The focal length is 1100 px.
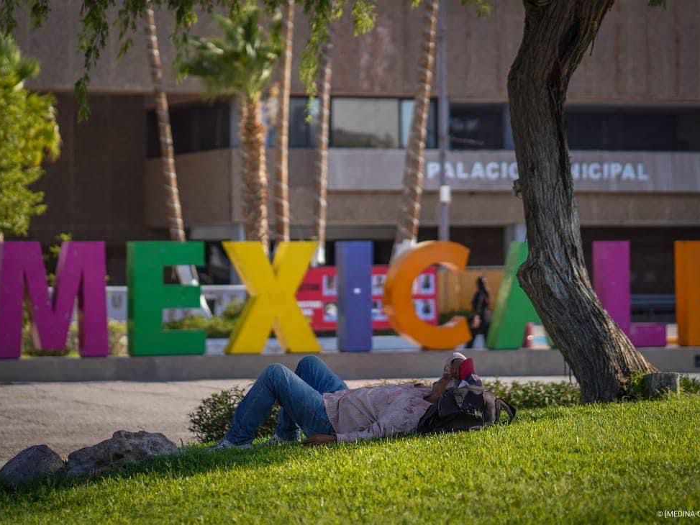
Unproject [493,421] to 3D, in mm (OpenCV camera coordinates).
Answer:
(1107, 1227, 8540)

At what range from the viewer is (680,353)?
66.4 ft

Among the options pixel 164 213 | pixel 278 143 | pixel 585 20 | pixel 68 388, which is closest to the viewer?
pixel 585 20

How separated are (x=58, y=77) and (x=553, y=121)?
27049 millimetres

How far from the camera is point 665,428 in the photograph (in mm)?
8391

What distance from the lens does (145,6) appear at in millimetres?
12500

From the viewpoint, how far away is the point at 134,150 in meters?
41.9

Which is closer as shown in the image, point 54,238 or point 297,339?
point 297,339

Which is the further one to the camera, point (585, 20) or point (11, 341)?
point (11, 341)

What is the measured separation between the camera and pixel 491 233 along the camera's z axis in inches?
1676

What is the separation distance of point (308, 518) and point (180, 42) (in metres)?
8.31

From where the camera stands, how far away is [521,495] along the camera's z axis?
254 inches

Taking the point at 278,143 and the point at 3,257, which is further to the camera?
the point at 278,143

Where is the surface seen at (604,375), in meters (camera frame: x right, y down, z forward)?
(2.52, 1.12, 10.93)

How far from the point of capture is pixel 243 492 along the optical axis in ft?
22.8

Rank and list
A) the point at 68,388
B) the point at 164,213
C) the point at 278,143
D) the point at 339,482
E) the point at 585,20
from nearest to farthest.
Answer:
the point at 339,482 < the point at 585,20 < the point at 68,388 < the point at 278,143 < the point at 164,213

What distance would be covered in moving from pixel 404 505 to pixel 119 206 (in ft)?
121

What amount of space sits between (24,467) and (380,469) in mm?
2701

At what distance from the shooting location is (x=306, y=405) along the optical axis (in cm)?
851

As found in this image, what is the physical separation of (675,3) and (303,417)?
33795 mm

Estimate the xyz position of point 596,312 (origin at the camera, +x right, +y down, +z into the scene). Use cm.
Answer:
(248, 50, 1110)

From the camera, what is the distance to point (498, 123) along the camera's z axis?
39997 millimetres

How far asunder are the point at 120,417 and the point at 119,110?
29.6 metres
